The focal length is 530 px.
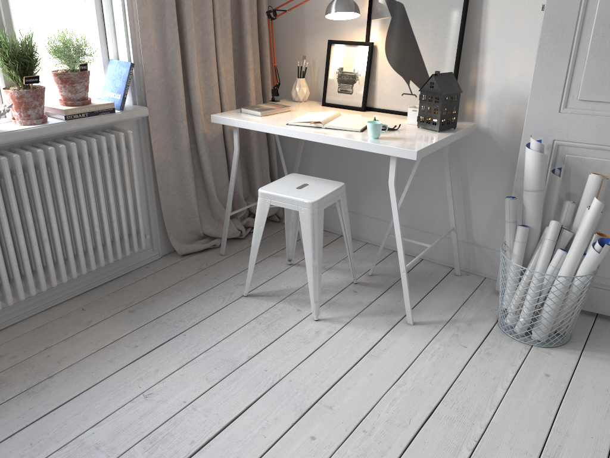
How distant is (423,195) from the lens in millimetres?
2785

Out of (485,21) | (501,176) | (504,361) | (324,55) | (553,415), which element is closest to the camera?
(553,415)

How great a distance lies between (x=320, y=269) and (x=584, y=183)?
3.81 ft

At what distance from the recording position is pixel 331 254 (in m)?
2.93

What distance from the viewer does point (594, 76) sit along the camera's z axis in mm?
2050

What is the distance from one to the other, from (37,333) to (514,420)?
1887 millimetres

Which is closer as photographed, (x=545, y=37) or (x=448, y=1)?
(x=545, y=37)

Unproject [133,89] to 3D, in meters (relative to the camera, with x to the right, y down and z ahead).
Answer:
(-0.82, -0.66, 2.52)

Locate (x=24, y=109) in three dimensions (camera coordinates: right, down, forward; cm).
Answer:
(-111, -46, 209)

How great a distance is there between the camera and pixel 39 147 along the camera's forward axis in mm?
2163

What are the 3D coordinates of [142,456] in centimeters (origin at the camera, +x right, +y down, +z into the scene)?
(-50, 70, 162)

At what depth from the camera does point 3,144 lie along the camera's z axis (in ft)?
6.75

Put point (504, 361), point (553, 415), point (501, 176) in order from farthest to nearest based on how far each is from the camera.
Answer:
point (501, 176)
point (504, 361)
point (553, 415)

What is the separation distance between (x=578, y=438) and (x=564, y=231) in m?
0.82

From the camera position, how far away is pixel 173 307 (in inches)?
95.0

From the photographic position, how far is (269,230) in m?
3.23

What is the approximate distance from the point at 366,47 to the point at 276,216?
1.20 meters

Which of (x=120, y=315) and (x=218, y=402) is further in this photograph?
(x=120, y=315)

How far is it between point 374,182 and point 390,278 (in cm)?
57

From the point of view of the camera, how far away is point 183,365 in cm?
203

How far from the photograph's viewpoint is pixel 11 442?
1.67 m

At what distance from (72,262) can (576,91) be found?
2226 mm

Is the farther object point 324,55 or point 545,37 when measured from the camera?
point 324,55
